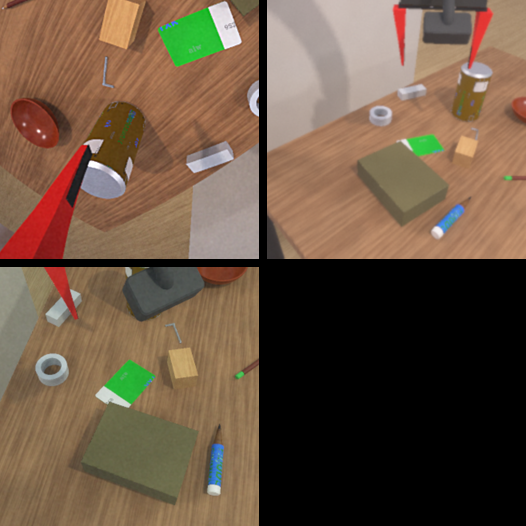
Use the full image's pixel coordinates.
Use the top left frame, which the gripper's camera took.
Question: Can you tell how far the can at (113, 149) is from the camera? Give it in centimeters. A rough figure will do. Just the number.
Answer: 26

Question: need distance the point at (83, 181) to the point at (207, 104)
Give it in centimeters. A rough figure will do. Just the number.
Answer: 19

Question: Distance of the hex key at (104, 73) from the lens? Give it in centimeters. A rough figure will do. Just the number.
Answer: 31

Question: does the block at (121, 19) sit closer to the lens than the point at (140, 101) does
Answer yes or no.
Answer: yes

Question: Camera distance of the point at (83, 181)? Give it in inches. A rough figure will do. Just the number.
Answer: 10

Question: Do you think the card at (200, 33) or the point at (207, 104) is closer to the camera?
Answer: card at (200, 33)

